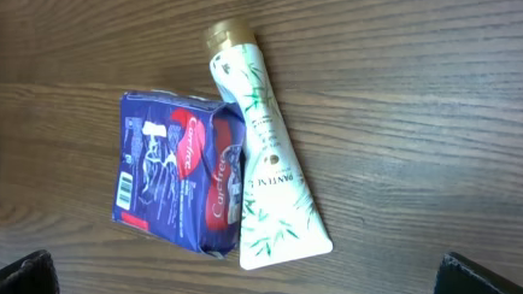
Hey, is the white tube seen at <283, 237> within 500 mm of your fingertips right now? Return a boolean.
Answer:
True
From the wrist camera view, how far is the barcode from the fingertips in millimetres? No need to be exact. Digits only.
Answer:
287
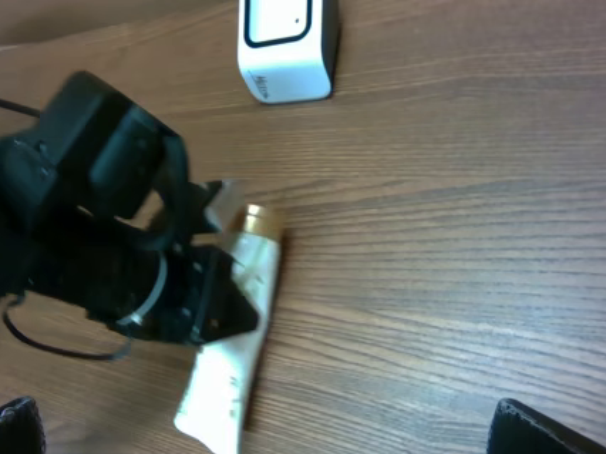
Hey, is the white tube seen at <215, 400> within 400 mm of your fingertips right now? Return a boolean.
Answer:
True
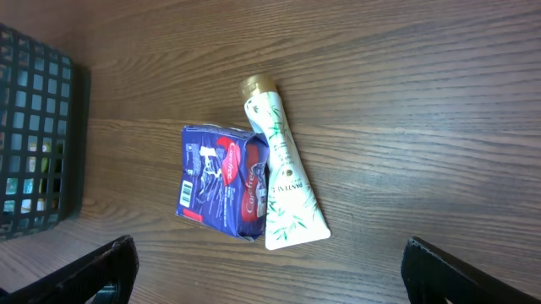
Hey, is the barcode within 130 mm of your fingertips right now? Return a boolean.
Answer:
False
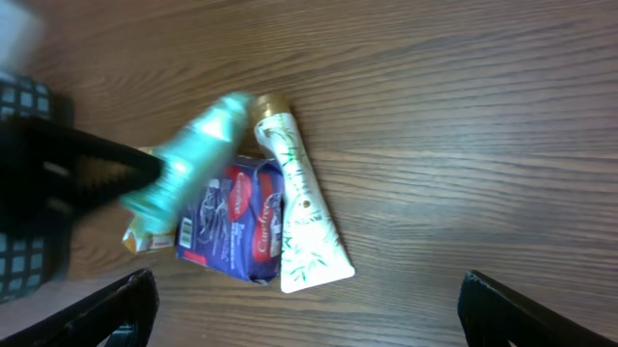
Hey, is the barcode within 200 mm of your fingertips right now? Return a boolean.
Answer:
False
